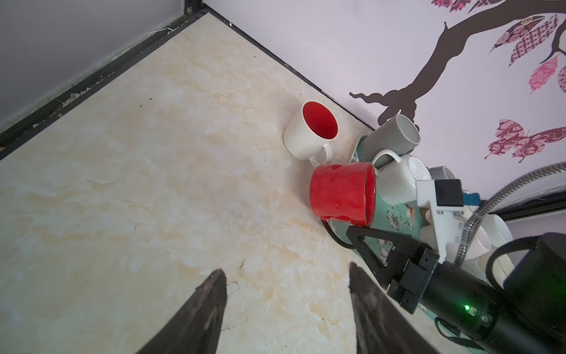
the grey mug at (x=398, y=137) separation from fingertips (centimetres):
41.3
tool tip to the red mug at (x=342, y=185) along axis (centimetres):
18.2
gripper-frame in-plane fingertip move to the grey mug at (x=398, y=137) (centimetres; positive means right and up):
(+23.5, -4.1)
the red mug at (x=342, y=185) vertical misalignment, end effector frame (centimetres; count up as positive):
-5.8
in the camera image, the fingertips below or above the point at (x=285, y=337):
above
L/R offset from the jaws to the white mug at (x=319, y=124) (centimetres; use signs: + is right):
+6.8
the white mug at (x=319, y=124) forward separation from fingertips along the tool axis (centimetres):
33.0
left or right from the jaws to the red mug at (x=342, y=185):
right
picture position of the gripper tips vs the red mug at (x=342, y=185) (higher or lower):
lower
